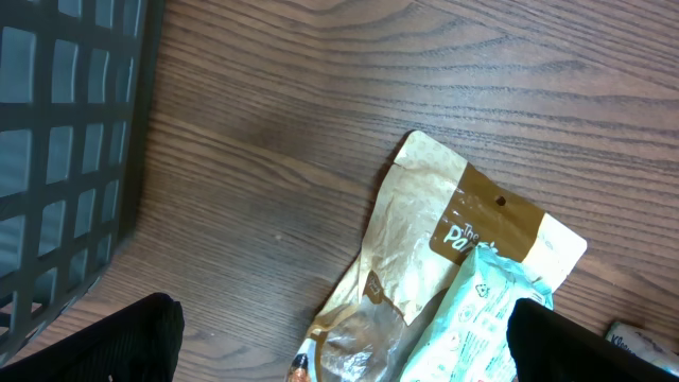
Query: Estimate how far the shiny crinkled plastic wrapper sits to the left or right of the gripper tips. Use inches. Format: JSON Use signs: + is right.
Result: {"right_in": 2.6}
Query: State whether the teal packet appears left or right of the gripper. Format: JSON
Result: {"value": "right"}
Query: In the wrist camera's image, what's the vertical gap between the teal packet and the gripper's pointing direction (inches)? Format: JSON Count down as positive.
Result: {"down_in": 4.4}
